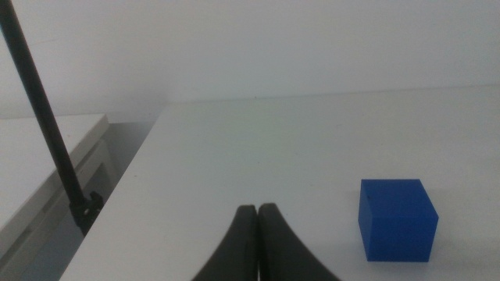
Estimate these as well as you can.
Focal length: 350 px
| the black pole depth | 0.464 meters |
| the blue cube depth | 0.278 meters |
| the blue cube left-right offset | right 0.113 meters |
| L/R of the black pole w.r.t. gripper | left |
